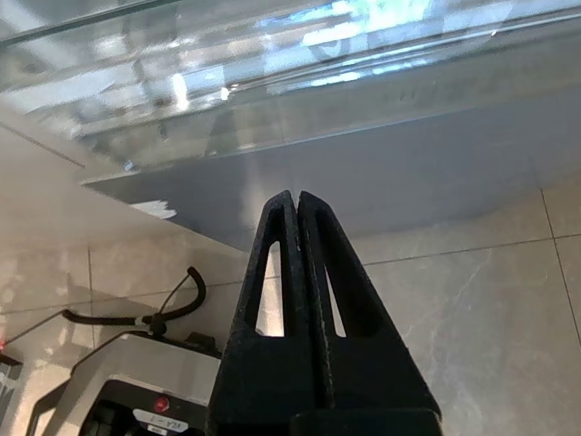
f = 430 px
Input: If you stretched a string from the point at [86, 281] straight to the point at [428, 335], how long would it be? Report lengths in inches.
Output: 36.4
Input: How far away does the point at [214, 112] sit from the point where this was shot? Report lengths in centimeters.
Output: 37.0
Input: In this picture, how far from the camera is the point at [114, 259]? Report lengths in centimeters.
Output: 118.9
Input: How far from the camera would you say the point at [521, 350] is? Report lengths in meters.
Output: 1.011
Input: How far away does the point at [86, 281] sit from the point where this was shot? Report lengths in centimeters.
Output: 119.3
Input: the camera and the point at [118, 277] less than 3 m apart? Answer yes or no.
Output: Yes.
